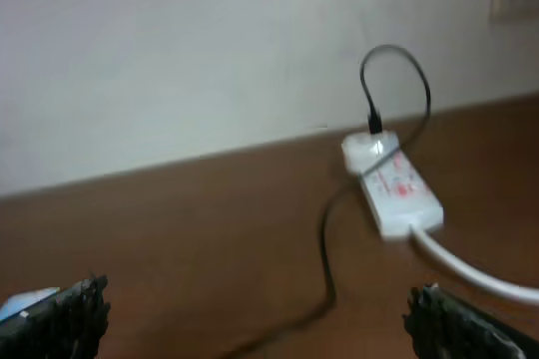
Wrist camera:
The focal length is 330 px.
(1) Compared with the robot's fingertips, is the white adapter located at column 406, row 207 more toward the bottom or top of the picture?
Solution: Top.
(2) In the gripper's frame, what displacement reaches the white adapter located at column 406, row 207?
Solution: 5.9 inches to the right; 3.8 inches down; 8.8 inches forward.
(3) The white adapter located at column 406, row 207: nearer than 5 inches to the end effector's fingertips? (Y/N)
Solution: N.
